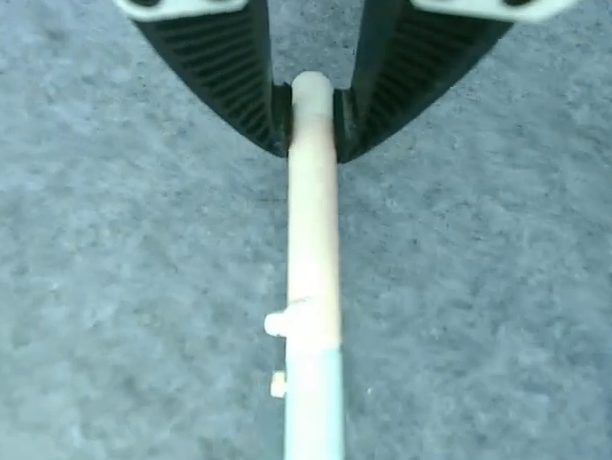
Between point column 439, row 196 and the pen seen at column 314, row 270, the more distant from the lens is point column 439, row 196.
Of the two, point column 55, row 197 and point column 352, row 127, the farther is point column 55, row 197.
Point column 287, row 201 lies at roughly 14.5 centimeters from the camera.
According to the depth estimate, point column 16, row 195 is 14.0 centimeters from the camera.
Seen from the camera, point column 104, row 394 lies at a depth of 11.5 centimeters.
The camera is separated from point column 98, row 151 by 14.9 centimeters.
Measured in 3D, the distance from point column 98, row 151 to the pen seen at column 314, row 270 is 8.9 centimeters.
